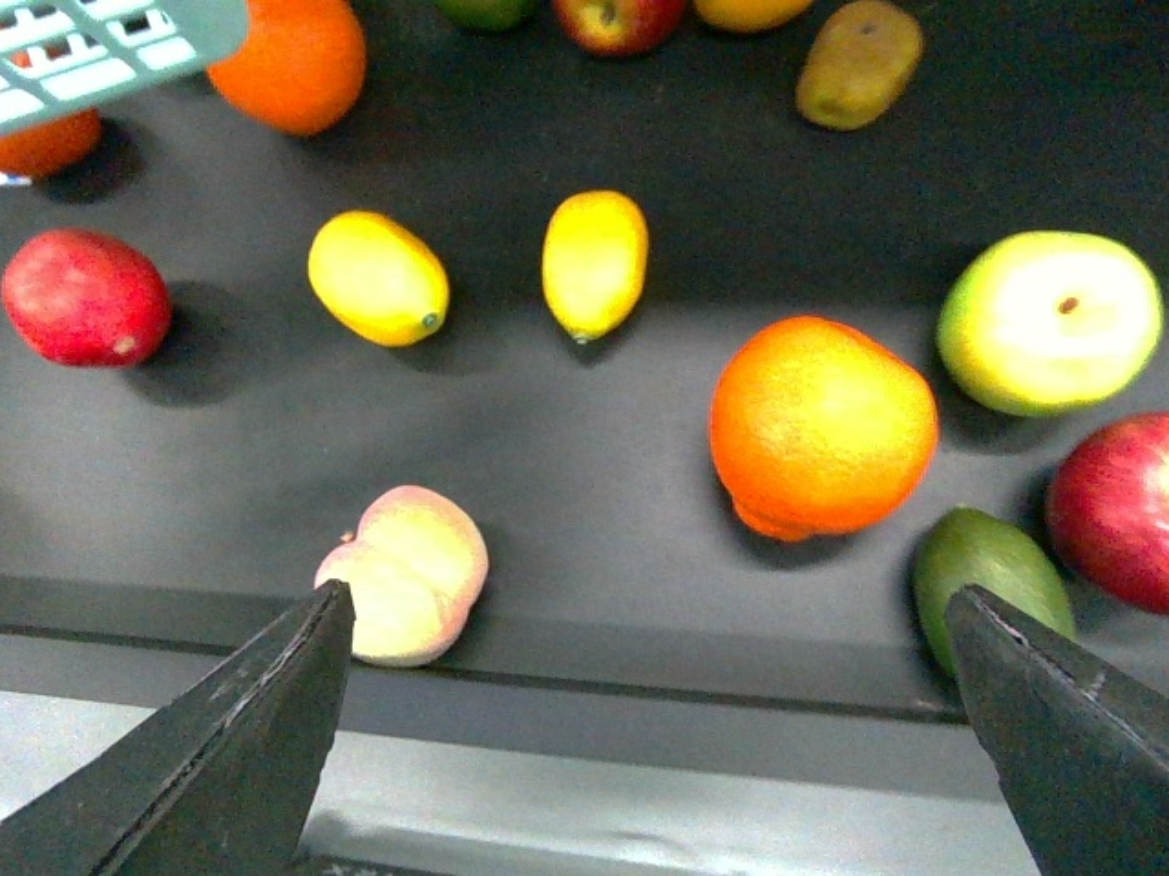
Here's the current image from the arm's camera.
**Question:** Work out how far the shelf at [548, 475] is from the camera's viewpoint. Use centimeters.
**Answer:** 38.2 cm

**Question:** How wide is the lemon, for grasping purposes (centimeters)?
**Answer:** 7.9 cm

